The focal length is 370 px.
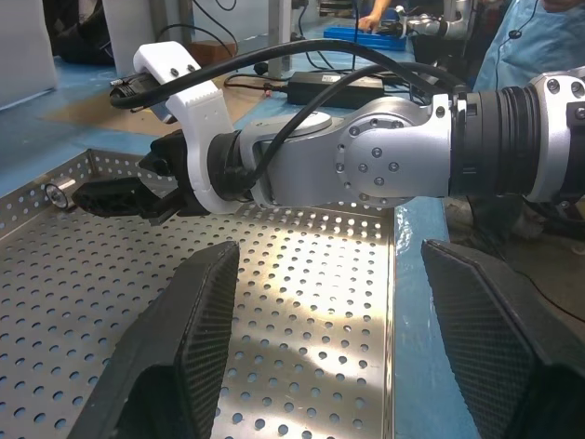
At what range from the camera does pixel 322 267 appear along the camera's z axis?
0.349 metres

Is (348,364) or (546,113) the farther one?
(348,364)

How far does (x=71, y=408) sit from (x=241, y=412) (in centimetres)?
10.7

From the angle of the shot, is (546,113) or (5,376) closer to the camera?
(546,113)

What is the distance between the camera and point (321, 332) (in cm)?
28.3

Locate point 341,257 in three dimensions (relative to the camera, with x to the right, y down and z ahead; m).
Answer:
(0.049, 0.038, 0.363)

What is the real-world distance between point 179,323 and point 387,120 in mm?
167

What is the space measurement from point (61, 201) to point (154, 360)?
42.9 centimetres

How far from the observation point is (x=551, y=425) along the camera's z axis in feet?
0.197

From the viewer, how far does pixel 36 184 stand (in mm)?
403

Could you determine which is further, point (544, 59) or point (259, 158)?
point (544, 59)

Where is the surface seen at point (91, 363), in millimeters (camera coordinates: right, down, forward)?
(-142, 102, 254)

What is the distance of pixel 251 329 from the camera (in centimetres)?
28.4

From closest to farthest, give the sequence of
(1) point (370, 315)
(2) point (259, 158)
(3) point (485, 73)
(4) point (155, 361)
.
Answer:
(4) point (155, 361), (2) point (259, 158), (1) point (370, 315), (3) point (485, 73)

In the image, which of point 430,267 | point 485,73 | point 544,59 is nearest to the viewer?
point 430,267

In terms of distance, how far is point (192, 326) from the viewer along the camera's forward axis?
0.068 meters

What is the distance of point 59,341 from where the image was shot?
26.7 centimetres

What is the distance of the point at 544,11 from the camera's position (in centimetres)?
102.0

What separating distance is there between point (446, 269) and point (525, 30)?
1.310 meters

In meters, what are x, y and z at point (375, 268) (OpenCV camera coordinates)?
(0.079, 0.047, 0.349)

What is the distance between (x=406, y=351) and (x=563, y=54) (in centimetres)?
115.2

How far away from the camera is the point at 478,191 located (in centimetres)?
20.1

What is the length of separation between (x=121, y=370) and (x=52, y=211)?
0.430m
